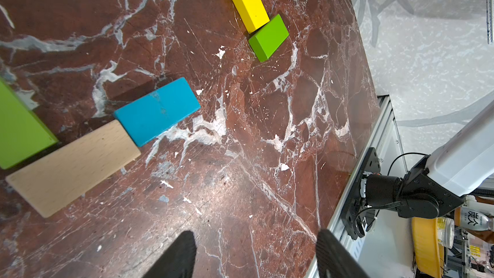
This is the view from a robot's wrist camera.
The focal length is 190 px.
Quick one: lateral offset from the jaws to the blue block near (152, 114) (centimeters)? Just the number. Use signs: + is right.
-8.1
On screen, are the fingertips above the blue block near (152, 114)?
no
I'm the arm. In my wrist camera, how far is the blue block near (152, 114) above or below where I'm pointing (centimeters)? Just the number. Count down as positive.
-2.9
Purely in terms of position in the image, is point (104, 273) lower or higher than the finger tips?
lower
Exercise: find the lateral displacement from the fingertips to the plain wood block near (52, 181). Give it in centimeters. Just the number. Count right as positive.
-12.1
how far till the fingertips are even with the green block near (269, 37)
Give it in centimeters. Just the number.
20.4
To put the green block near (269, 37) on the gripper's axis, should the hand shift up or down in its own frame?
up
